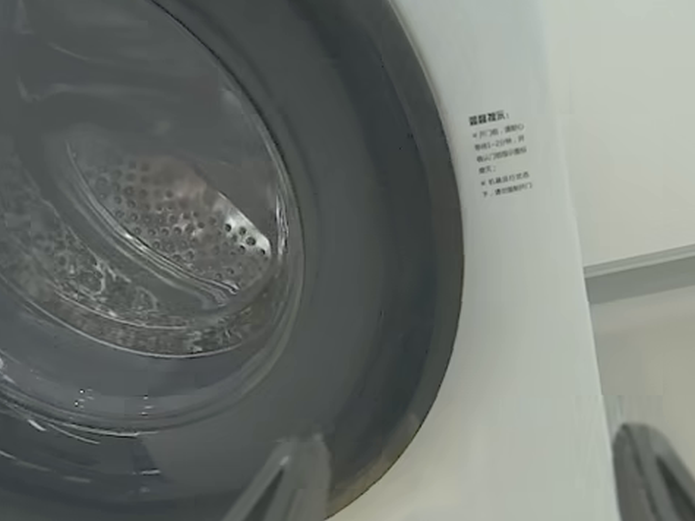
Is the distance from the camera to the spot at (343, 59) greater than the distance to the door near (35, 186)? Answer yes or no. No.
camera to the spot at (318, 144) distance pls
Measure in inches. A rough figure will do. 16
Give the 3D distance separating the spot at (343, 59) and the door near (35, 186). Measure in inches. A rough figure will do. 10
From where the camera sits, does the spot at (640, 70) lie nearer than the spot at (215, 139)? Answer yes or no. No.
